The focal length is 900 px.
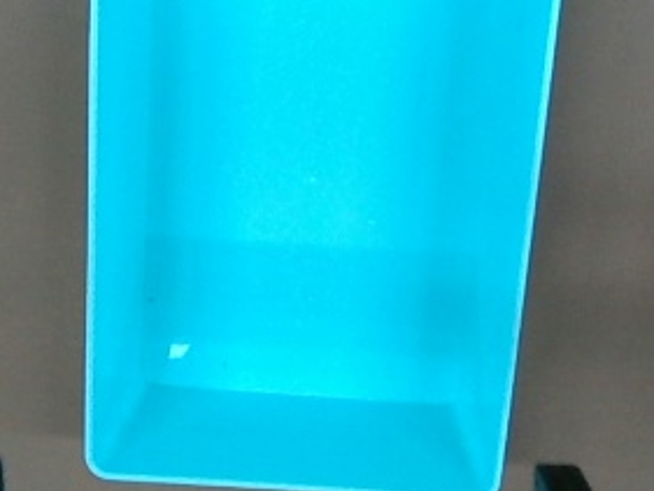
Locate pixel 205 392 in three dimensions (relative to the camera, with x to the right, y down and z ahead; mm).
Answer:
(-82, 98, 624)

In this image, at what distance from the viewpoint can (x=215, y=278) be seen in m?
0.604

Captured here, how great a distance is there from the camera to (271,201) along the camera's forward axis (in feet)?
1.928

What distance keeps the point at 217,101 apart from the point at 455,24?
0.515ft

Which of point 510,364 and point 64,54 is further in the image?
point 64,54

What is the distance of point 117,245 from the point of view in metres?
0.537

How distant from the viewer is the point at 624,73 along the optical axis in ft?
1.834

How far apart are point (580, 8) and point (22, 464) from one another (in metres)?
0.489

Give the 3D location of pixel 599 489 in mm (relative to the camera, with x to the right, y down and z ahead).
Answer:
(191, 170, 647)

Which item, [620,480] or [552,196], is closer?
[552,196]

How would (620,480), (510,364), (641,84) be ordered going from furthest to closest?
(620,480)
(641,84)
(510,364)

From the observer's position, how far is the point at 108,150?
49.8cm

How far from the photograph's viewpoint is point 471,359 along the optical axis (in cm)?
59.6

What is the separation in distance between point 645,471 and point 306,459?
25.1 cm

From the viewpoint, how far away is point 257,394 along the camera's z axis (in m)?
0.625

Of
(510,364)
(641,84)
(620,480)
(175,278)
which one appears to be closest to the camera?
(510,364)

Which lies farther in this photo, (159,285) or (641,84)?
(159,285)

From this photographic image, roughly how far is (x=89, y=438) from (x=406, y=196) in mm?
241

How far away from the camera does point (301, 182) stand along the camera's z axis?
58.3cm

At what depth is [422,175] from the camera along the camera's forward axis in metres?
0.581

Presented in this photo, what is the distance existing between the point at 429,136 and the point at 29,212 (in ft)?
0.875

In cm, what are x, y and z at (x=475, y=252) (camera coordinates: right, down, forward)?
(9.6, 0.4, 58.4)

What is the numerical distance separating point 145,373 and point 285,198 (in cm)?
15.2
